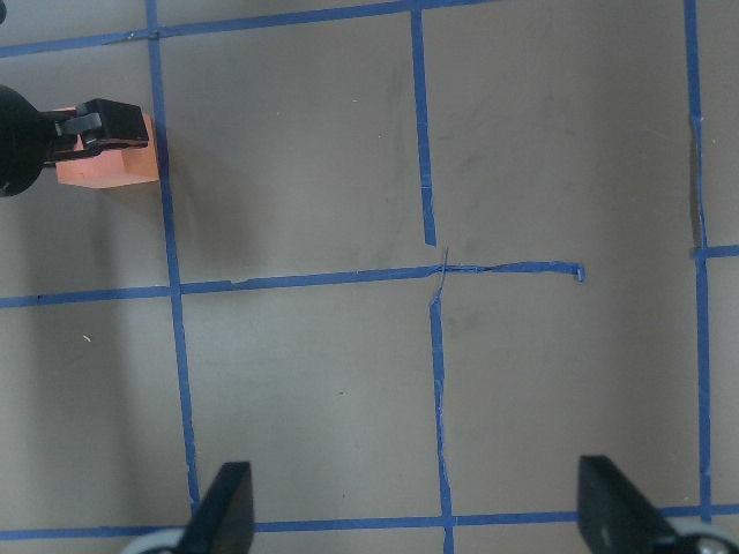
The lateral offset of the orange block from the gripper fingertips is 220 mm left.
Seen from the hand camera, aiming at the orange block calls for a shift up.
